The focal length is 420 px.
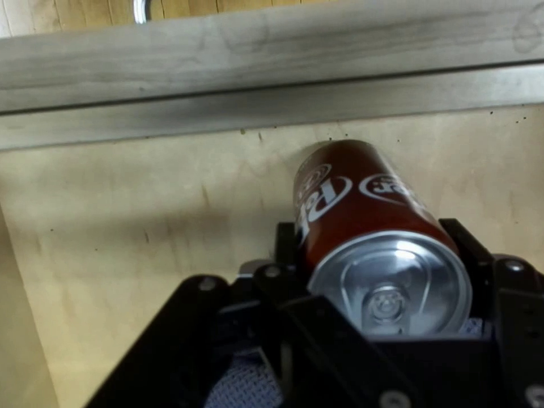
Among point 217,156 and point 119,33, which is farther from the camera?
point 217,156

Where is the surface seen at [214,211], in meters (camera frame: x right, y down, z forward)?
(-0.034, 0.004, 0.246)

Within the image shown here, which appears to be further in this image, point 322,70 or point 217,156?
point 217,156

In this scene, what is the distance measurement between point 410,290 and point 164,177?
16.1 cm

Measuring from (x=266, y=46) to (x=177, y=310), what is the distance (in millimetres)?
75

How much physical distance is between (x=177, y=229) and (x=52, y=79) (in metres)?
0.137

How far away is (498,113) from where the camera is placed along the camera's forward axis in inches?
8.30

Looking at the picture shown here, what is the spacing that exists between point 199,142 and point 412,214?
139 millimetres

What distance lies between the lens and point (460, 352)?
0.092m

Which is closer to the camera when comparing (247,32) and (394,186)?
(247,32)

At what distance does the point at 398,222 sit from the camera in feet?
0.418

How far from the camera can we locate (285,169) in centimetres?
23.4

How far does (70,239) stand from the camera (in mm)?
262

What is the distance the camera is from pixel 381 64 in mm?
116

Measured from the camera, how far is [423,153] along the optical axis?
222 mm

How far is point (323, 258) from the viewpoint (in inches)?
5.04

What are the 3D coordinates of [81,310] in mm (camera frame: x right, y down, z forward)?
(-123, 69, 276)
